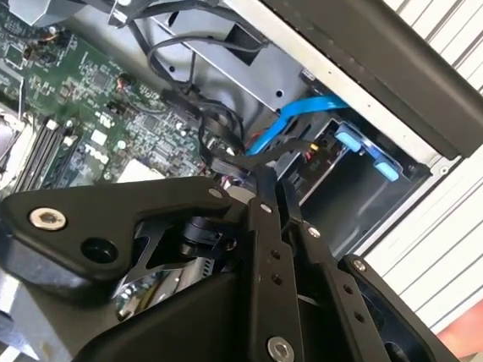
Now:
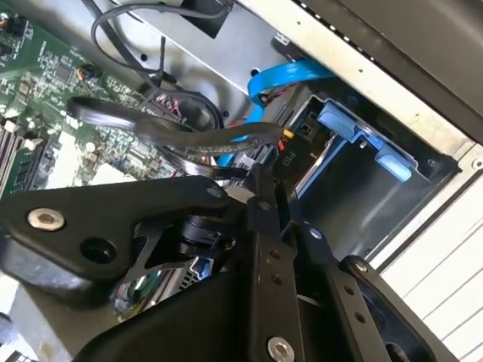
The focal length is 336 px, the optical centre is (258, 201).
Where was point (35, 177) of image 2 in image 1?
[66, 169]
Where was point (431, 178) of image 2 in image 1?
[411, 179]
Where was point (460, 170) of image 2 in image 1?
[431, 174]
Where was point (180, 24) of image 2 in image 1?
[222, 53]
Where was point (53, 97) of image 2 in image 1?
[90, 100]
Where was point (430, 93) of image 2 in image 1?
[413, 122]
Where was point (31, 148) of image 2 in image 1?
[69, 144]
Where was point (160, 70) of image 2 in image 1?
[189, 82]
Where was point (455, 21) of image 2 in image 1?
[431, 77]
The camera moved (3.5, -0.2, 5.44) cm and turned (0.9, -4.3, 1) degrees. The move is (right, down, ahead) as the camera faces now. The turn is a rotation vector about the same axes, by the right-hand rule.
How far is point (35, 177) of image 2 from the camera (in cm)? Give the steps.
In image 1: (66, 169)
Lens distortion: small
Without the rotation = (66, 169) rotated by (-0.9, 4.3, -1) degrees = (98, 178)
Shift in x = 98 - 35 = 63 px
Pixels from centre = 98 - 258 = -160 px
Depth = (focal length × move right - pixels from centre × move ahead) / shift = (336 × 3.5 - (-160) × 5.44) / 63 = (1176 - (-870.4)) / 63 = 2046.4 / 63 = 32.5 cm
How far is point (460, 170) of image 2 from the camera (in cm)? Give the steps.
In image 1: (431, 174)
Lens distortion: small
Without the rotation = (431, 174) rotated by (-0.9, 4.3, -1) degrees = (464, 175)
Shift in y = 175 - 170 = 5 px, too small to triangulate
Depth by eye ≈ 13.6 cm
